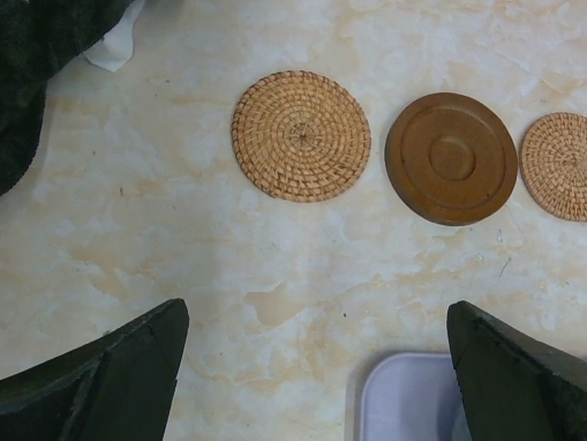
Q: how wide the brown coaster @ [300, 127] is?
A) 10.6 cm B) 17.8 cm
A: A) 10.6 cm
Q: Camera-to-brown disc @ [451, 152] range?
A) 13.1 cm B) 21.7 cm C) 35.9 cm
A: C) 35.9 cm
